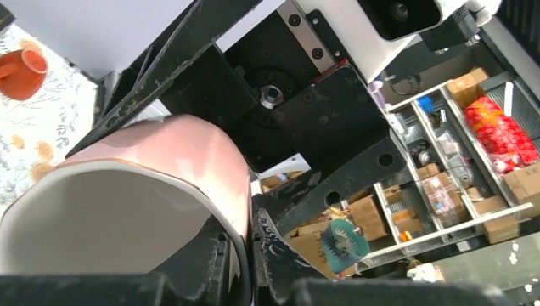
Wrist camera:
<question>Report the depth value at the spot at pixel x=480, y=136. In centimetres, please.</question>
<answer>Estimated at 359 cm.</answer>
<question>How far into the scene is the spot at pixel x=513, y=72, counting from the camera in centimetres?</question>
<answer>Close to 367 cm.</answer>
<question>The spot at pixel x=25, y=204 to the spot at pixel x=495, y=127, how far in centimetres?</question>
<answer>406 cm</answer>
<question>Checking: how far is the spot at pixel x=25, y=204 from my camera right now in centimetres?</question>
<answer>11 cm or so.</answer>
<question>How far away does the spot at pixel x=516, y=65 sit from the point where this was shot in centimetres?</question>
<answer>The spot at pixel x=516, y=65 sits about 365 cm away.</answer>
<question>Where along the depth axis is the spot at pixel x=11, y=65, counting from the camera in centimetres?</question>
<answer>The spot at pixel x=11, y=65 sits about 46 cm away.</answer>
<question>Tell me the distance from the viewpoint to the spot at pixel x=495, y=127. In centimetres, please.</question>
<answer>It's about 353 cm away.</answer>
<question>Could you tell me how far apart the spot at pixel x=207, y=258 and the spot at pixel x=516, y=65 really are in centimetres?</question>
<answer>Close to 436 cm.</answer>
